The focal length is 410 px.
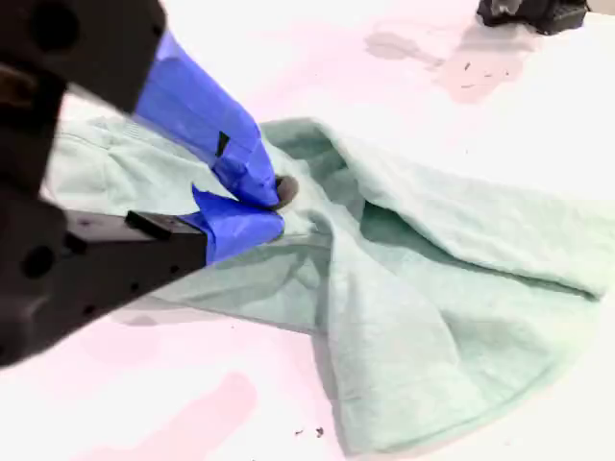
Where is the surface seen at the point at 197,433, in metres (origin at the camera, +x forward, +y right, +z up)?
(0.149, -0.046, -0.082)

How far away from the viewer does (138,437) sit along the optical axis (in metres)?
0.148

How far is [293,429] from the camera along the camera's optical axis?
5.92 inches

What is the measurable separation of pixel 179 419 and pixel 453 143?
0.839 ft

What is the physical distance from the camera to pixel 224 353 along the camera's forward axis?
172 mm

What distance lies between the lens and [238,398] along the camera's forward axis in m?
0.159

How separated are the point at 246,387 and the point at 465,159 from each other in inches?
8.50

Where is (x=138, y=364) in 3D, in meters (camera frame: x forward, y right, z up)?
(0.169, -0.076, -0.063)

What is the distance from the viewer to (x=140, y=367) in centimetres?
16.8

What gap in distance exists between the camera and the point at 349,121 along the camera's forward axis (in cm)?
33.3

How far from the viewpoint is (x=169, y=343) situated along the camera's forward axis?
0.577 feet

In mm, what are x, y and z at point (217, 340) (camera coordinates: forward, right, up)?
(177, -47, -55)

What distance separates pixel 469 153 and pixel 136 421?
10.20 inches

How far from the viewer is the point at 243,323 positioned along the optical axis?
7.07 inches

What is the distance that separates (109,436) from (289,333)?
0.072m

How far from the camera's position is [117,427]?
15.0 cm
